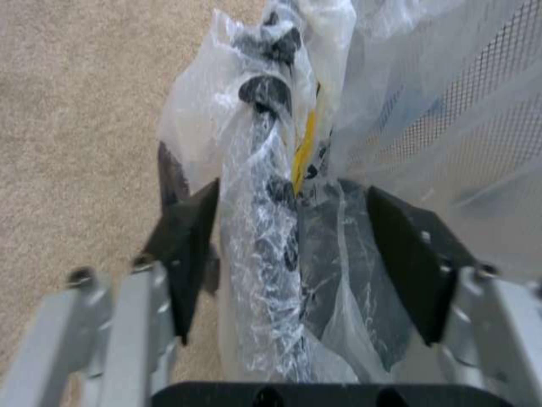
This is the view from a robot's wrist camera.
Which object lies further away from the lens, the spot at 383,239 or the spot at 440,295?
When the spot at 383,239 and the spot at 440,295 are compared by camera distance, the farther is the spot at 383,239.
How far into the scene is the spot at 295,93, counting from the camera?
Looking through the camera, the spot at 295,93 is about 0.113 m away.
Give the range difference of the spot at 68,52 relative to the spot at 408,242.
The spot at 68,52 is more remote from the camera than the spot at 408,242 by 0.254 m.
